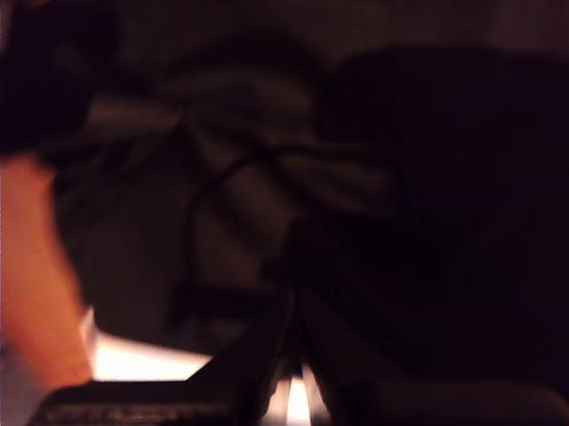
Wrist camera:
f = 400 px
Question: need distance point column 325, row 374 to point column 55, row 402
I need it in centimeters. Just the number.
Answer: 5.0

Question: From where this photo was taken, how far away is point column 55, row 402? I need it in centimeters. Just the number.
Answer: 5.4

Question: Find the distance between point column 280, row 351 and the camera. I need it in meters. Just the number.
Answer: 0.094

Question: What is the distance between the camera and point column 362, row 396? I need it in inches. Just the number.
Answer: 2.4

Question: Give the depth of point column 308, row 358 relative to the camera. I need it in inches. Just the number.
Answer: 4.2

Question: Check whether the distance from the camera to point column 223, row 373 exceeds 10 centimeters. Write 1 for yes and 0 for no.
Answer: 0

